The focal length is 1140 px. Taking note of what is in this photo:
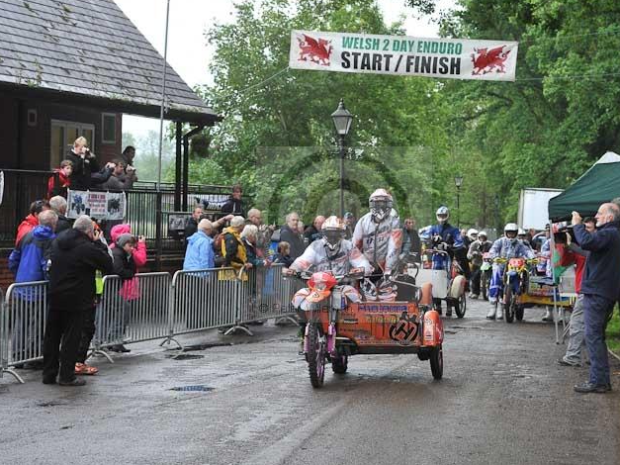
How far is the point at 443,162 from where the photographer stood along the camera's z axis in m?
61.3

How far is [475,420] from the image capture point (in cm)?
1042

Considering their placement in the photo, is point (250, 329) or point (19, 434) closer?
point (19, 434)

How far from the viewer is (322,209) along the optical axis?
40.4 meters

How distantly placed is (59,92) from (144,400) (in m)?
14.2

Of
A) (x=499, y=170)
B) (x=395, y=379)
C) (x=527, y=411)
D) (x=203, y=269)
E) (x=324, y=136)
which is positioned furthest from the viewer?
(x=499, y=170)

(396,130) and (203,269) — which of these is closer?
(203,269)

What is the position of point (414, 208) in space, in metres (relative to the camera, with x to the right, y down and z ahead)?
(4.70, -1.09, 50.85)

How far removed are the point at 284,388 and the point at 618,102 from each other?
39.5 m

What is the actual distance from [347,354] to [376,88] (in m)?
32.4

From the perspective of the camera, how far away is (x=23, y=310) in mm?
13812

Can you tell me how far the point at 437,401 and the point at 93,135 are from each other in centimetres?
2058

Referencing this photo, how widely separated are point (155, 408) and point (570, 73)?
134 ft

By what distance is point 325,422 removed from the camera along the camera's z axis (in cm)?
1014

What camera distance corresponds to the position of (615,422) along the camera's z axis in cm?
1060

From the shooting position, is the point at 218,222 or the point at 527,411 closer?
the point at 527,411

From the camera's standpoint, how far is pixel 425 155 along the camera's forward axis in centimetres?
5159

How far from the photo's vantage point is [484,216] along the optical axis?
79421 mm

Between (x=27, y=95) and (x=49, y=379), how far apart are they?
1258 cm

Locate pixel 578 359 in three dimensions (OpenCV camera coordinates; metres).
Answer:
(3.62, 1.71, 15.16)

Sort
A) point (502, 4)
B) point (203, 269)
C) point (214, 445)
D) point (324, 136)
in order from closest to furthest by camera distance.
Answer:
point (214, 445) → point (203, 269) → point (502, 4) → point (324, 136)

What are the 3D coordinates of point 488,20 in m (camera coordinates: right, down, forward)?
(3.95, -4.68, 24.93)

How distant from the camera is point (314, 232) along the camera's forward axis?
25.8m
